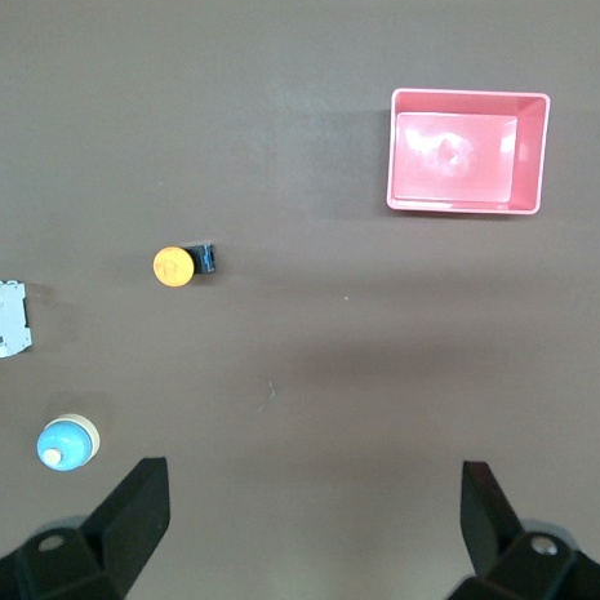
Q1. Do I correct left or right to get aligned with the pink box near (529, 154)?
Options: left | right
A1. right

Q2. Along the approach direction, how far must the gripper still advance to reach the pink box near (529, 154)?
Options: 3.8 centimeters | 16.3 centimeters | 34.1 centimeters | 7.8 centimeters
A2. 34.1 centimeters

